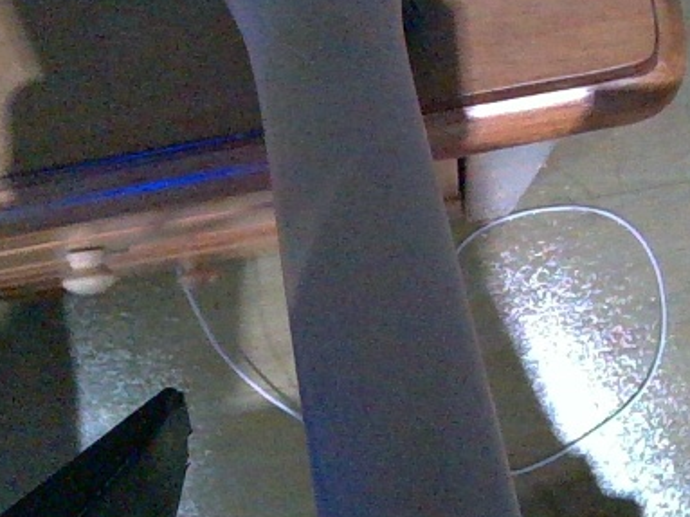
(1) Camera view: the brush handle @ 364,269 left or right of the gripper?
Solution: left
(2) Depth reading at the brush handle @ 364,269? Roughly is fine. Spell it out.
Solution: nine centimetres
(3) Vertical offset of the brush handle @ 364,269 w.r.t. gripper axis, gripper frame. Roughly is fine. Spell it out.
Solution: up: two centimetres
